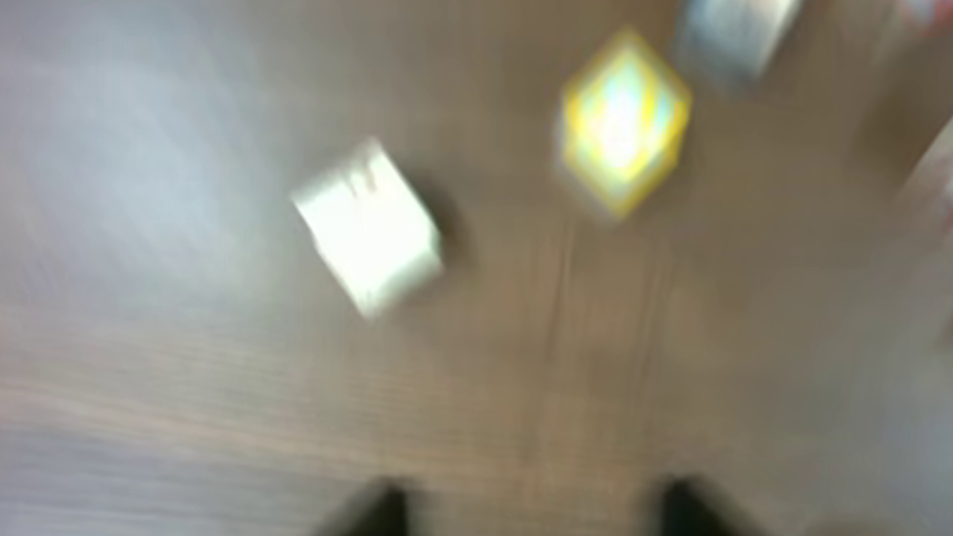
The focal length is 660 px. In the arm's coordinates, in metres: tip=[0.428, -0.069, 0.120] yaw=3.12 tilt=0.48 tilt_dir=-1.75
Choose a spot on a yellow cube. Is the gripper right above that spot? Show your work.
Yellow cube: at (628, 98)
Spot straight below the gripper: (513, 378)
Error right in the picture ≈ 0.033 m
Error up in the picture ≈ 0.089 m
Picture right, in the arm's axes = (cos(yaw), sin(yaw)) = (cos(3.12), sin(3.12)) = (-1.000, 0.022)
Picture up, in the arm's axes = (-sin(yaw), cos(yaw)) = (-0.022, -1.000)
Move = error right × picture right + error up × picture up = 0.033 × (-1.000, 0.022) + 0.089 × (-0.022, -1.000) = (-0.035, -0.088) m
Goal = tip + move = (0.428, -0.069) + (-0.035, -0.088) = (0.393, -0.157) m
Distance to move = √((-0.035)² + (-0.088)²) = 0.095 m
Lined up (within 0.02 m)? 0.095 ≥ 0.02, so no
